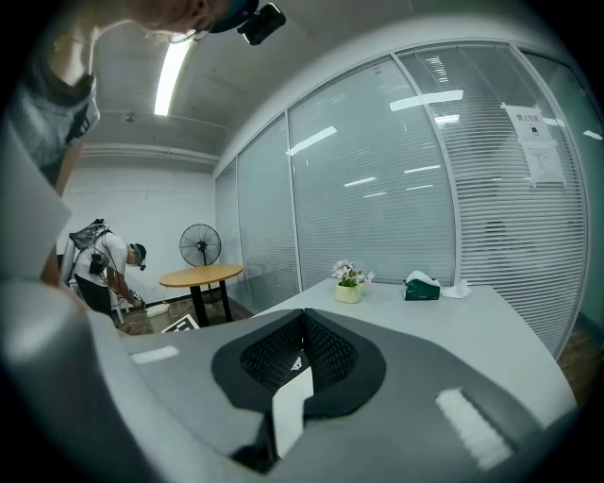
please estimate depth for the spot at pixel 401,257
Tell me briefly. Roughly 691 mm.
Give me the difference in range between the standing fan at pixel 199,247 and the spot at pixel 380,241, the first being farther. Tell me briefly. My estimate is 1439 mm.
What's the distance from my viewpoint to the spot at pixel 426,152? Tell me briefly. I'd say 540 mm.
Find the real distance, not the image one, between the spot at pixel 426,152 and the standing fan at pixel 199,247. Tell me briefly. They're about 3057 mm apart.
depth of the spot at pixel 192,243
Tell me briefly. Approximately 2148 mm.
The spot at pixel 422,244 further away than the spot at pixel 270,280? No.
